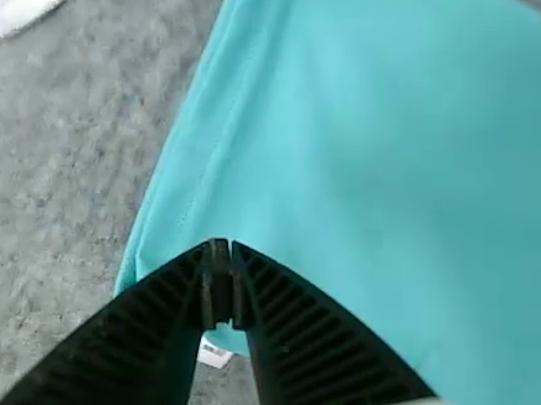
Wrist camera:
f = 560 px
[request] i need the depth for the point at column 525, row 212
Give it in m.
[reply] 0.208 meters
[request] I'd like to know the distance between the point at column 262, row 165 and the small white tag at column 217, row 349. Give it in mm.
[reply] 71 millimeters
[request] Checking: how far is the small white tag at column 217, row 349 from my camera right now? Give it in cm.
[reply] 21.1 centimeters
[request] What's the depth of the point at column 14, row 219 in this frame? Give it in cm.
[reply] 19.1 centimeters
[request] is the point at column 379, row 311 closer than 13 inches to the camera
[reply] Yes
